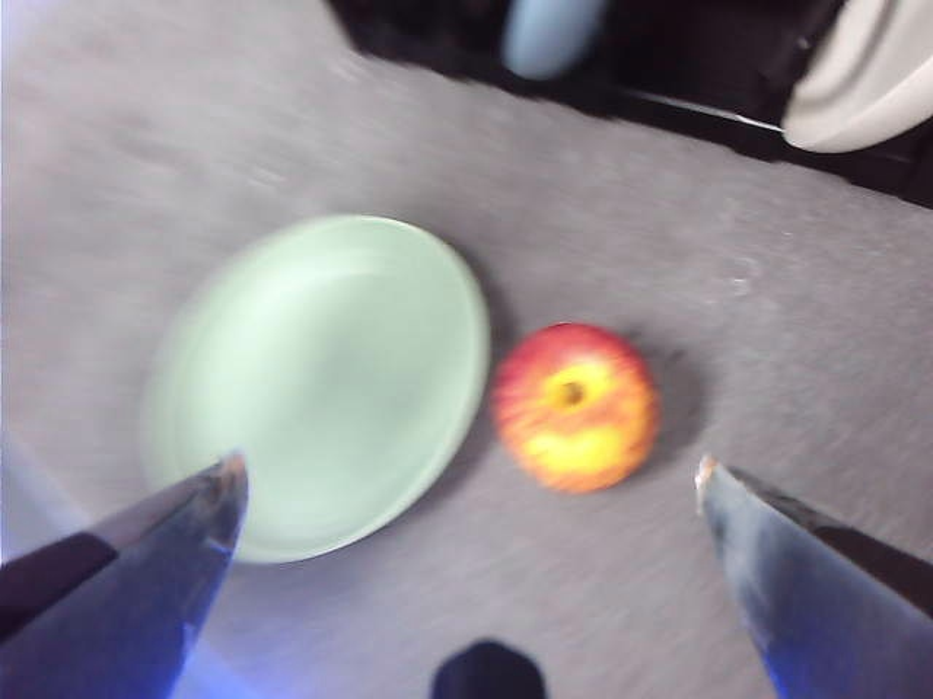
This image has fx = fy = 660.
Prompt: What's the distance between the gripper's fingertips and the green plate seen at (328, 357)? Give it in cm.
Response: About 27.0 centimetres.

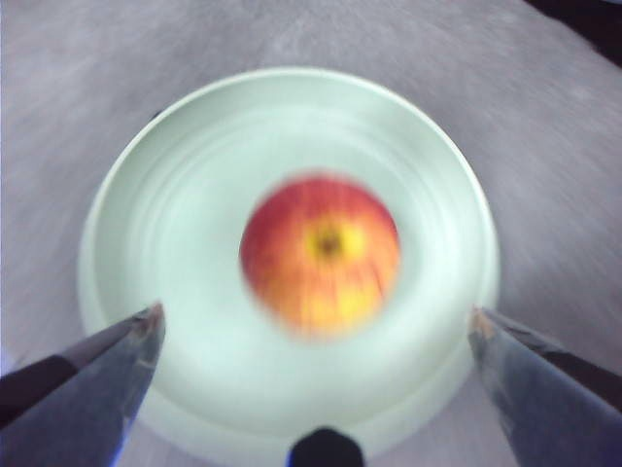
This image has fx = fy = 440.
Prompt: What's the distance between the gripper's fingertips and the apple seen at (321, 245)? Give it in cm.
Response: About 4.1 centimetres.

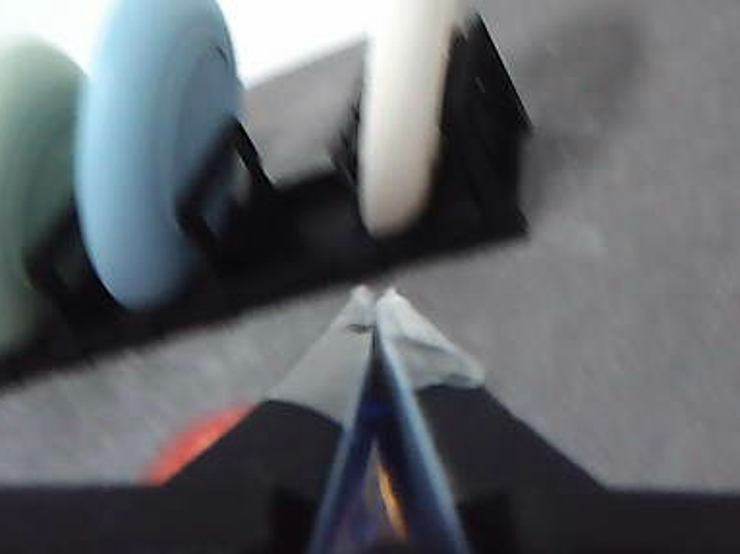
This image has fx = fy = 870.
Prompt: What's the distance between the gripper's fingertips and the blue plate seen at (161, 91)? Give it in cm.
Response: About 33.4 centimetres.

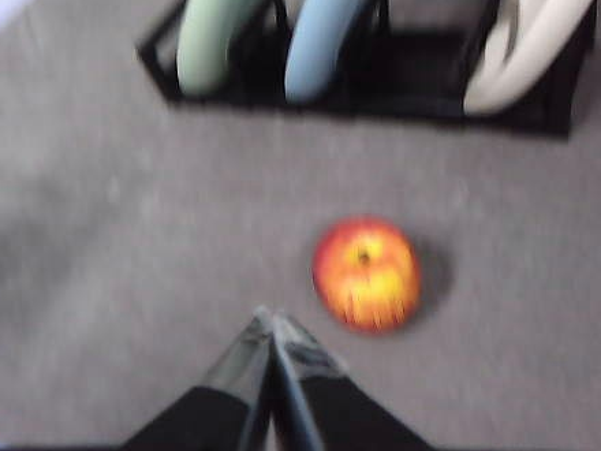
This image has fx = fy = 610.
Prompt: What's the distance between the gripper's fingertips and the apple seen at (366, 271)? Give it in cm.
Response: About 25.7 centimetres.

